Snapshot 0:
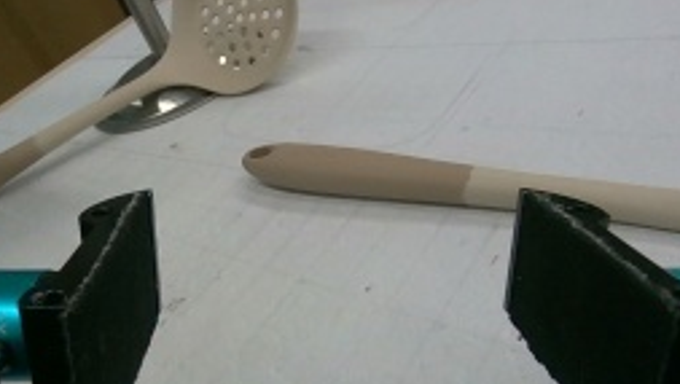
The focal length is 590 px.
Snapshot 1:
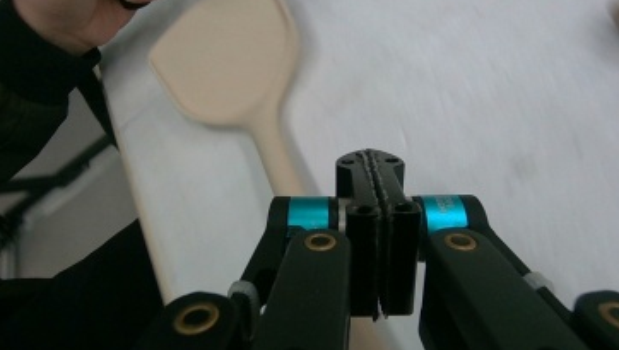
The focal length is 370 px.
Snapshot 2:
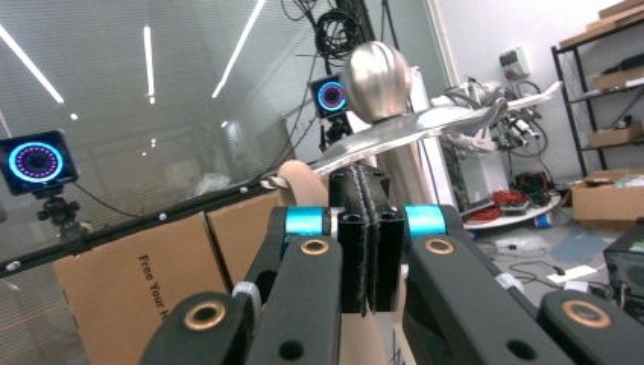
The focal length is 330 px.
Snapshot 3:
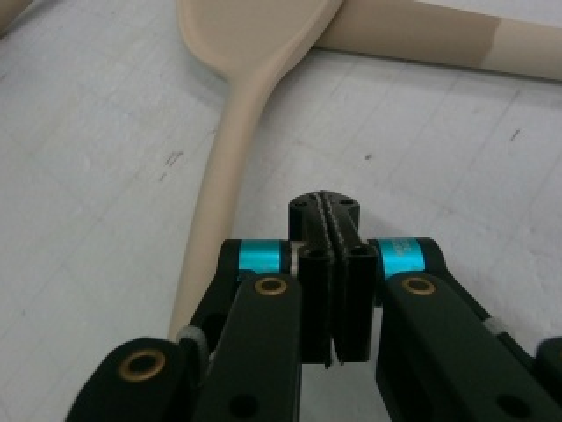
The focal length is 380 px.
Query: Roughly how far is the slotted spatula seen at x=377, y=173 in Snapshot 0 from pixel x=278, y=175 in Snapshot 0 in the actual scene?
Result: about 51mm
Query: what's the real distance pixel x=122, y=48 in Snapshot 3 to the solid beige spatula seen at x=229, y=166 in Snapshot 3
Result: about 155mm
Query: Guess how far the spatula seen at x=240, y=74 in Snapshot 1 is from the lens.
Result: about 237mm
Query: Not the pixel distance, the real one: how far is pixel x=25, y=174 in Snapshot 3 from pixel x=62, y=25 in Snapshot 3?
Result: about 128mm
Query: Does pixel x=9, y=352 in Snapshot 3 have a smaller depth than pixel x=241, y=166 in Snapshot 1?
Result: yes
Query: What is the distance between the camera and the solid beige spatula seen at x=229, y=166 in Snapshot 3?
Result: about 114mm
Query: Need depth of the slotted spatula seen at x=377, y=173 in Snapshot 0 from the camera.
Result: about 238mm
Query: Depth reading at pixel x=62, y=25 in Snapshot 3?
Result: about 263mm
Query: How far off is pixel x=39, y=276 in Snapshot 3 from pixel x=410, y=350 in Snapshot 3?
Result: about 163mm
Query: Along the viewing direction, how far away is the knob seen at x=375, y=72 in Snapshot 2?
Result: about 144mm
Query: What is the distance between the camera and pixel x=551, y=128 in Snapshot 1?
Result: about 147mm
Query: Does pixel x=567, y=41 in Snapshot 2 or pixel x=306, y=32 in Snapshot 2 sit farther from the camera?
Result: pixel x=306, y=32 in Snapshot 2
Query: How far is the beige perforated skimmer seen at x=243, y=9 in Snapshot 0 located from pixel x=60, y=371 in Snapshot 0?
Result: about 350mm
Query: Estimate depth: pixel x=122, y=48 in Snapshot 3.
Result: about 221mm
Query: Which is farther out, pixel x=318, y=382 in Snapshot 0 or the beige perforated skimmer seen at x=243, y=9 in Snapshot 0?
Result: the beige perforated skimmer seen at x=243, y=9 in Snapshot 0
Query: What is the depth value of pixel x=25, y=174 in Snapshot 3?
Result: about 201mm
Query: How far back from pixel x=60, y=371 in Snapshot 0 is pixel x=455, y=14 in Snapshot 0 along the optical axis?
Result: about 303mm
